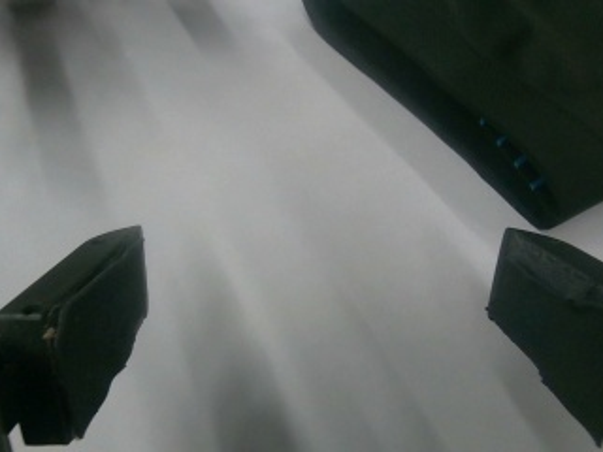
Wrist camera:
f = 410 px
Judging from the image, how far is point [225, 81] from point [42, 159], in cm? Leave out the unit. 9.1
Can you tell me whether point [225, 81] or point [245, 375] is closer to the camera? point [245, 375]
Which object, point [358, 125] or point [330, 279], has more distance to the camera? point [358, 125]
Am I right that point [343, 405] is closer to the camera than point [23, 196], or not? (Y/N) Y
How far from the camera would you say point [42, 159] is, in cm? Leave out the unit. 17.1
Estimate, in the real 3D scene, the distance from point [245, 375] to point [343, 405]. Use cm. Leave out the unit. 3.1
